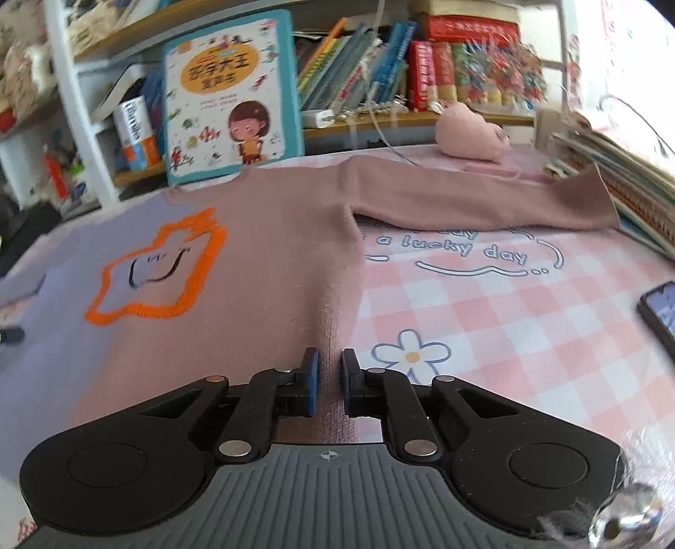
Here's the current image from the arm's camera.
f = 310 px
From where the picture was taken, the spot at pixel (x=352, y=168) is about 35.4 centimeters away.
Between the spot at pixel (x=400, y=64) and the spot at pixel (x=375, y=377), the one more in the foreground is the spot at pixel (x=375, y=377).
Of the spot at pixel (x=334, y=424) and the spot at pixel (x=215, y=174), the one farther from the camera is the spot at pixel (x=215, y=174).
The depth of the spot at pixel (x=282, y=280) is 22.7 centimeters.
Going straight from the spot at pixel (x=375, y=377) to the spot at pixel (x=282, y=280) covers 14.3 centimeters.
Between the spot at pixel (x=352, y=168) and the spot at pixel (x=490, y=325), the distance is 25.0 centimeters.
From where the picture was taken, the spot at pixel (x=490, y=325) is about 17.6 centimeters away.
